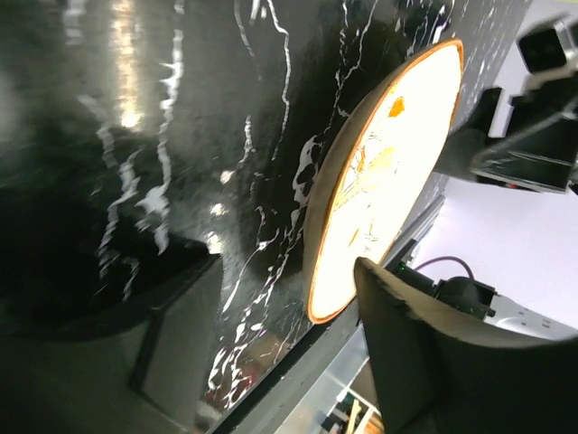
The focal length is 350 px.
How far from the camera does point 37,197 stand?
3.17 inches

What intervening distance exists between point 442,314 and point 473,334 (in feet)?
0.052

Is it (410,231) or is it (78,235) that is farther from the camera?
(410,231)

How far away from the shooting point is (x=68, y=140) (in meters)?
0.080

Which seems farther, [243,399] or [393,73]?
[243,399]

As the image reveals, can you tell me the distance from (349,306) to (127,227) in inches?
14.57

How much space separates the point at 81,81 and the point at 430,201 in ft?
2.006

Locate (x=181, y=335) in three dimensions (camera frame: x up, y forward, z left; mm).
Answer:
(-33, 99, 31)

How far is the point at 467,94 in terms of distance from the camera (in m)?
0.444

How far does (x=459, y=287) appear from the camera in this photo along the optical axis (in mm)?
509

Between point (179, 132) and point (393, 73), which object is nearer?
point (179, 132)

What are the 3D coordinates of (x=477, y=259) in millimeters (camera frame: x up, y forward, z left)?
(-90, 797, -426)

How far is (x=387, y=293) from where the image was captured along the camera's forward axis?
0.102m

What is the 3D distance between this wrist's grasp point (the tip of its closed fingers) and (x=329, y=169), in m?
0.049

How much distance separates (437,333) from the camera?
0.071 m

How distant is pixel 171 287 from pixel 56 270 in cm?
3.0

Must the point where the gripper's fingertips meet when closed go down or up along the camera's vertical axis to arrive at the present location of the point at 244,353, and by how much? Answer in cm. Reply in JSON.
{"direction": "down", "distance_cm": 6.7}

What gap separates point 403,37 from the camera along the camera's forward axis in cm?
20.6

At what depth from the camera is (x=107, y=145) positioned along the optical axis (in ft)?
0.291

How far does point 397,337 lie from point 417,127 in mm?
203

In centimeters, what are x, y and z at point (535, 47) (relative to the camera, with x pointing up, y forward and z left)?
(16.2, 32.7, -23.0)

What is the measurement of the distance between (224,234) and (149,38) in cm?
8.2

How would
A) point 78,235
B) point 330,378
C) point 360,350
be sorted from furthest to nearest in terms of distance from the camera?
point 360,350 > point 330,378 > point 78,235

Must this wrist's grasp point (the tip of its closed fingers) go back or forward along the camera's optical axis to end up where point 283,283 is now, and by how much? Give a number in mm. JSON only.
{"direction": "forward", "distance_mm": 81}

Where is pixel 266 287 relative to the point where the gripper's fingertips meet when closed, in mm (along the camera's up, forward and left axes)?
(-21, 62, 12)

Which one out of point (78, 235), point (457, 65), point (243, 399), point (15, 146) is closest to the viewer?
point (15, 146)

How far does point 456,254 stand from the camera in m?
0.819
